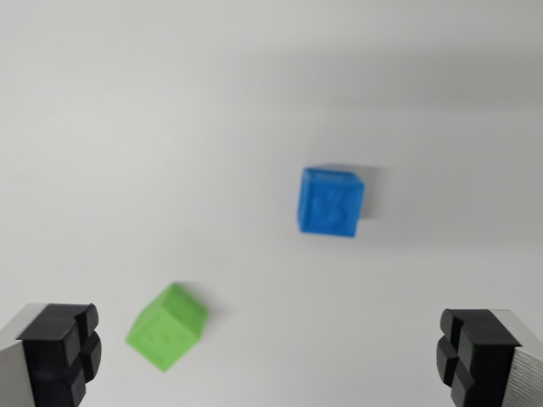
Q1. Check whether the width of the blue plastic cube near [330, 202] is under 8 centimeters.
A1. Yes

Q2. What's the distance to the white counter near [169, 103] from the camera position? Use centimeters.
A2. About 42.6 centimeters.

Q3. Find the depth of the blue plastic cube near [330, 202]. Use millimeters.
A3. The blue plastic cube near [330, 202] sits about 404 millimeters away.

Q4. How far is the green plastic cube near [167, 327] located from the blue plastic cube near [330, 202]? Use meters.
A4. It's about 0.206 meters.

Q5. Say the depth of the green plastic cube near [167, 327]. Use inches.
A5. About 17.0 inches from the camera.

